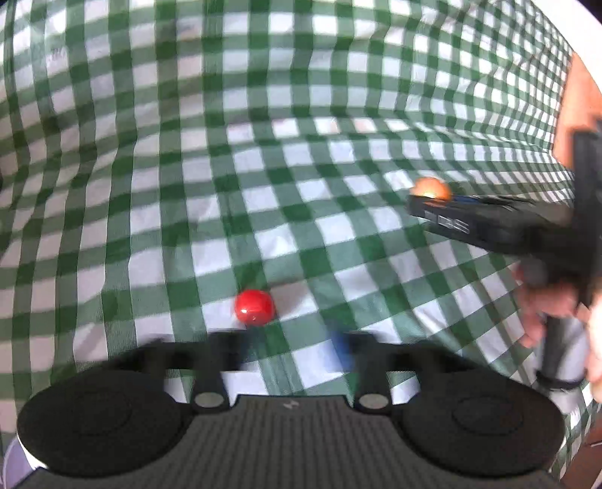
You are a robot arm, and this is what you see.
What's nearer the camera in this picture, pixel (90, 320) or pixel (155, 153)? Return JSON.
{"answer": "pixel (90, 320)"}

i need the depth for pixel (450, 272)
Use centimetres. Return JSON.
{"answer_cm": 26.9}

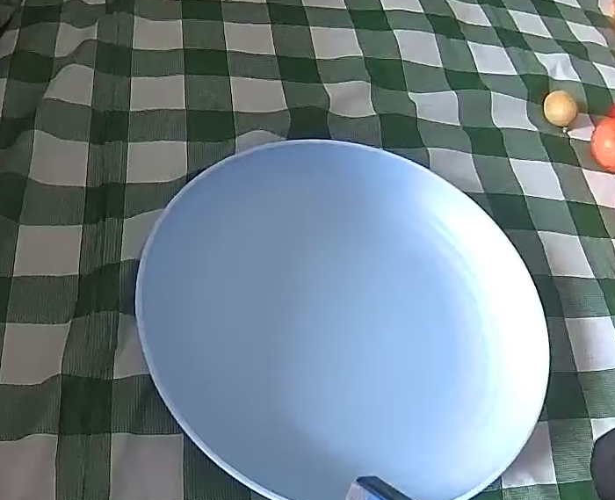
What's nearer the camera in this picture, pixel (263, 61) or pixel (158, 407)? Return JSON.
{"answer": "pixel (158, 407)"}

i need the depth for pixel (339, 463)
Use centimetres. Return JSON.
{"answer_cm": 26.7}

